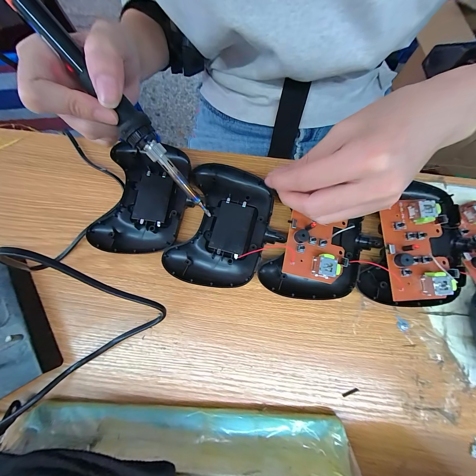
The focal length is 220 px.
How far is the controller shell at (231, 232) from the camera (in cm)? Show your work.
Endpoints: (248, 172), (207, 286)
Real size ≈ 12.6 cm
Size in the image = √((248 − 207)² + (286 − 172)²) = 121 px
Depth = focal length × real size ÷ size in the image = 220 × 12.6 ÷ 121 = 22.9 cm
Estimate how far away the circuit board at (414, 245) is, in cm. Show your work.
Endpoints: (408, 199), (425, 299)
Real size ≈ 9.1 cm
Size in the image = √((425 − 408)² + (299 − 199)²) = 101 px
Depth = focal length × real size ÷ size in the image = 220 × 9.1 ÷ 101 = 19.8 cm
